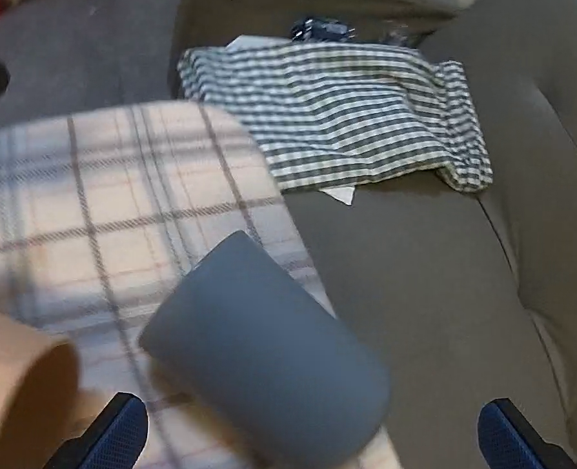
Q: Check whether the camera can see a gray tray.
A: no
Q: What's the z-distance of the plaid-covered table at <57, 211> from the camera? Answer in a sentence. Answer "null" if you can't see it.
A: The depth at the plaid-covered table at <57, 211> is 20.0 cm.
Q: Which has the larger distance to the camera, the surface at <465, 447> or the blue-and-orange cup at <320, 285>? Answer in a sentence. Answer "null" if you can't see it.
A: null
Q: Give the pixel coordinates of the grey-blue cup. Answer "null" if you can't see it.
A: <267, 353>
